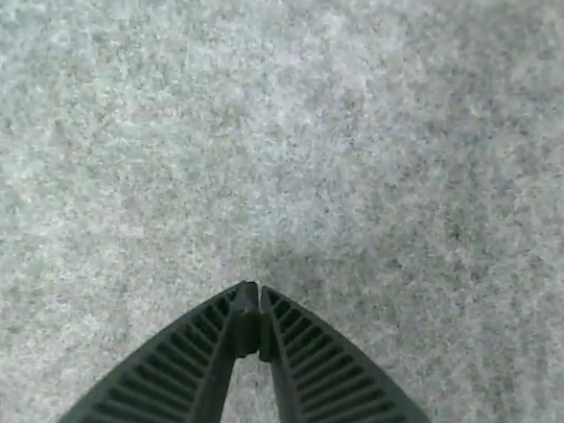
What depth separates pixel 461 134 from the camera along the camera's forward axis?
13.6 centimetres

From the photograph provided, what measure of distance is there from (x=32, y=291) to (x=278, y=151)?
82mm

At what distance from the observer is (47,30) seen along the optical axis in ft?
0.473

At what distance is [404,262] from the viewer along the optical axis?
0.133m

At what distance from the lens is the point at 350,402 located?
8.5cm

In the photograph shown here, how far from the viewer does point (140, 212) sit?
13.8cm

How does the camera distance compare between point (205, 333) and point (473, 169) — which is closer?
point (205, 333)

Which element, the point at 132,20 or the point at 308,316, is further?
the point at 132,20

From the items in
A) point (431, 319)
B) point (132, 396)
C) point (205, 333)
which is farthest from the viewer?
point (431, 319)

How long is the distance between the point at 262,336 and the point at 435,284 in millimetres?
51

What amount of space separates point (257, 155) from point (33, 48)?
0.076m

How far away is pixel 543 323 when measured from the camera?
0.428 ft

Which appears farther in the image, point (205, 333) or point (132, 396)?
point (205, 333)

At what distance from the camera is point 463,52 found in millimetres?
138

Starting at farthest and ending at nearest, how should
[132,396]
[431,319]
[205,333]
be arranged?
[431,319], [205,333], [132,396]

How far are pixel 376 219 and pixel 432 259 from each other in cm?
1.9

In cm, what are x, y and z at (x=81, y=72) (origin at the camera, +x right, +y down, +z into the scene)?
(-6.0, -4.2, 14.2)

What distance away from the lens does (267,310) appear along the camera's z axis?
0.376 ft

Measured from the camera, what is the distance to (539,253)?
0.132m

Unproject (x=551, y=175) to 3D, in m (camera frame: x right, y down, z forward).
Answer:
(0.075, -0.010, 0.134)

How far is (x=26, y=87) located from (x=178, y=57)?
47 mm

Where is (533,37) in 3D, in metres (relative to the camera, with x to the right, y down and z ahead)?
(0.072, -0.050, 0.138)

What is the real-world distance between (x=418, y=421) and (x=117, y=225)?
97mm
